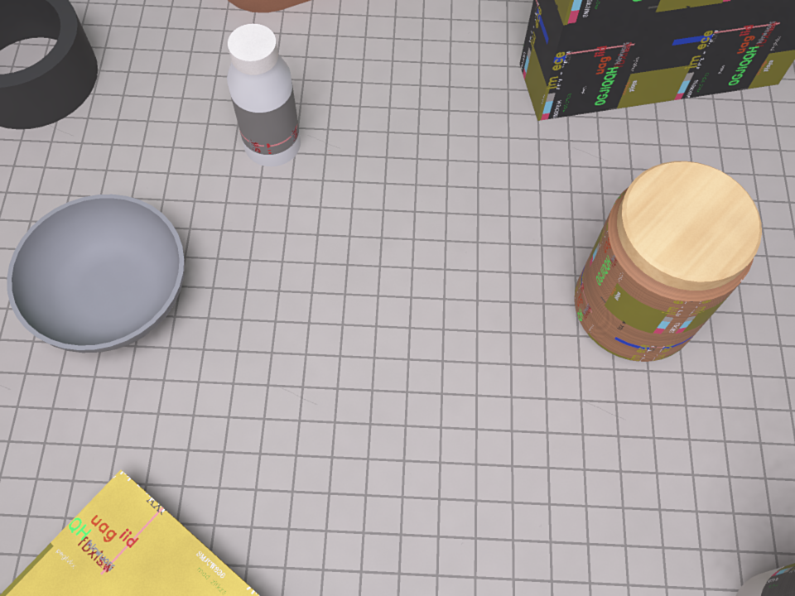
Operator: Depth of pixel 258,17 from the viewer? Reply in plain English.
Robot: I'd estimate 67.6 cm.
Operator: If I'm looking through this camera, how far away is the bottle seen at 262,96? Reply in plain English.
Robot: Close to 54.7 cm.
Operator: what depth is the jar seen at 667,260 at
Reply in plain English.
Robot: Somewhere near 45.3 cm.
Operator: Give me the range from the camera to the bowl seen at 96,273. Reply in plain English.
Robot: I'd estimate 57.4 cm.
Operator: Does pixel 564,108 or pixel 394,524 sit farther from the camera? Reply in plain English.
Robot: Pixel 564,108 lies farther out.
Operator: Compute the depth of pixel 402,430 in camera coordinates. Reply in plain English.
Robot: Approximately 53.5 cm.
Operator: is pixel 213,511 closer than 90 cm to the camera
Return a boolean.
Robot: true
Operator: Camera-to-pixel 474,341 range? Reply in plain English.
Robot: 56.2 cm or so.
